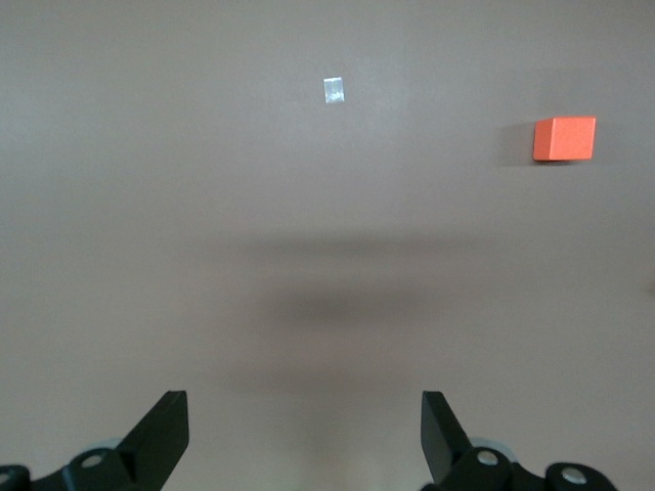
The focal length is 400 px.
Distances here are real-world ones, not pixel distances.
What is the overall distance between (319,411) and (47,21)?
0.663 metres

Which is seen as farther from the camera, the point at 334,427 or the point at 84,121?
the point at 334,427

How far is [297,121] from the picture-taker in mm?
523

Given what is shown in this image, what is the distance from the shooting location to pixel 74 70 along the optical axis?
524mm

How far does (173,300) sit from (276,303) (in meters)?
0.157

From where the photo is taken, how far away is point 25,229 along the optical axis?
0.581 m

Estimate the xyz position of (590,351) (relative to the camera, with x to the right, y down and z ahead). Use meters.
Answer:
(0.379, 0.148, 0.574)

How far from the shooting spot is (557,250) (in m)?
0.542

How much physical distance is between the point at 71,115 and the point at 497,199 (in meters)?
0.592

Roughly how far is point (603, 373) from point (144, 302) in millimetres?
693

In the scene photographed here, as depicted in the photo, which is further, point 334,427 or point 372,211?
point 334,427

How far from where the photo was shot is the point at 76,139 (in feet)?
1.790

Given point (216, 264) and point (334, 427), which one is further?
point (334, 427)

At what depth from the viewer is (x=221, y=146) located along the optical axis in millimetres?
536

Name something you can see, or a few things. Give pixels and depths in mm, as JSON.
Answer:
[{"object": "orange cube", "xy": [563, 140], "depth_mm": 466}]

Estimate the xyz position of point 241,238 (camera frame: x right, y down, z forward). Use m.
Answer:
(-0.128, -0.016, 0.565)

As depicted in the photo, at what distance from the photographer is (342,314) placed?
0.584 meters

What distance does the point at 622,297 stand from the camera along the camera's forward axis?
0.552 metres
